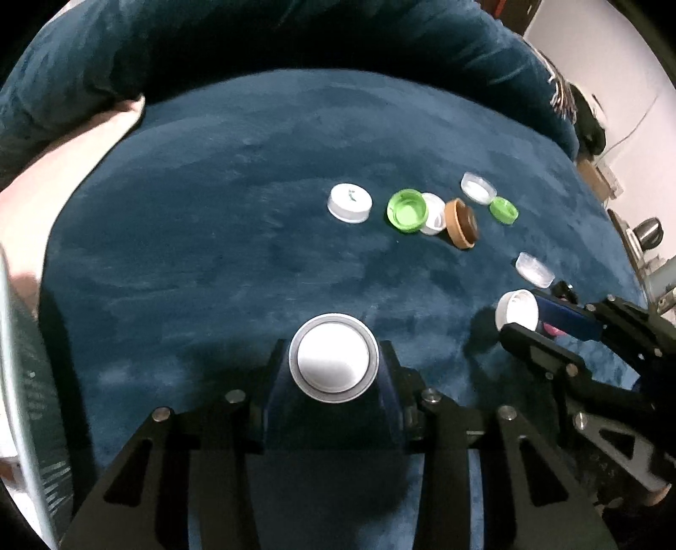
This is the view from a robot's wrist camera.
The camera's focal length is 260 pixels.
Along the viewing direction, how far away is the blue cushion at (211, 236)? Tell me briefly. 6.2 inches, roughly.
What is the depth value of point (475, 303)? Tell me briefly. Depth: 6.5 inches.
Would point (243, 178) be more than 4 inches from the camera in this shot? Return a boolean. True
